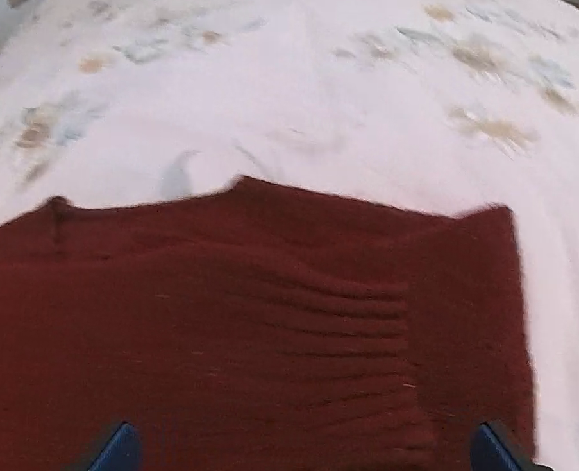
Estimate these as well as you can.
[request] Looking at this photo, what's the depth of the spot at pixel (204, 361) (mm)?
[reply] About 204mm.
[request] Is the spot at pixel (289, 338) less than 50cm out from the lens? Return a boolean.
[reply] True
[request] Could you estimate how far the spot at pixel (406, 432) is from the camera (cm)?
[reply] Around 16.4cm.
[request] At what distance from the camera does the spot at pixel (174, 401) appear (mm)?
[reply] It's 192mm away.
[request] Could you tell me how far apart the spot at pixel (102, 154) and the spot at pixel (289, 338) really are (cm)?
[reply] Roughly 28.2cm.
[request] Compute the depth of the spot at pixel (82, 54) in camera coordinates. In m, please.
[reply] 0.640m, roughly.
